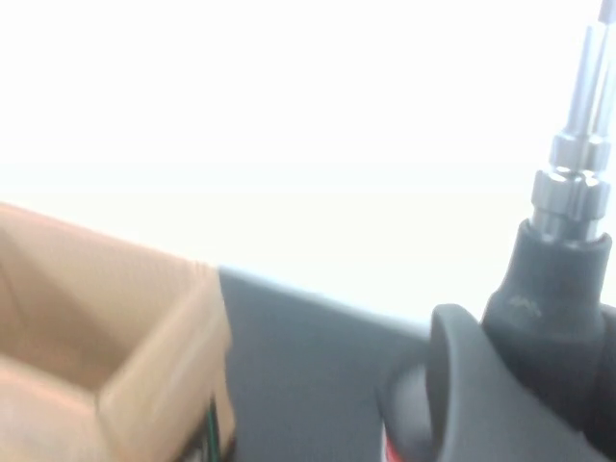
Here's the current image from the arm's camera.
* **camera-to-point at (40, 354) distance:** 62 centimetres.
* **camera-to-point at (353, 351) distance:** 54 centimetres.
* **camera-to-point at (549, 423) distance:** 8 centimetres.
* **camera-to-point at (357, 324) distance:** 56 centimetres.
* **camera-to-point at (71, 320) distance:** 61 centimetres.
